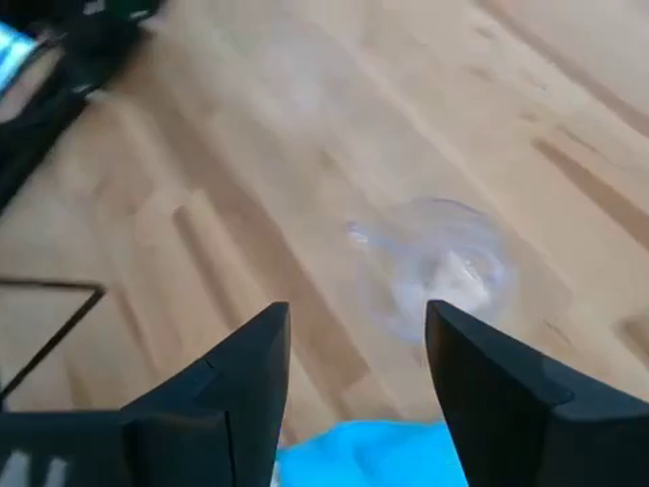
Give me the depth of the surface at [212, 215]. roughly 40.4 centimetres
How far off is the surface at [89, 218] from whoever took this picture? roughly 49.1 centimetres
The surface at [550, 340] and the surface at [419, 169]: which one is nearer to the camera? the surface at [550, 340]
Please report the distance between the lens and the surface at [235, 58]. roughly 43.2 centimetres
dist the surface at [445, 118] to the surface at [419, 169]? roughly 4.1 centimetres
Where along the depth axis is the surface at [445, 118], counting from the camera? roughly 31.7 centimetres
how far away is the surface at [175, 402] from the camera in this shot roughly 5.8 centimetres
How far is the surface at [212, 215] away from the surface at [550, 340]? roughly 29.0 centimetres
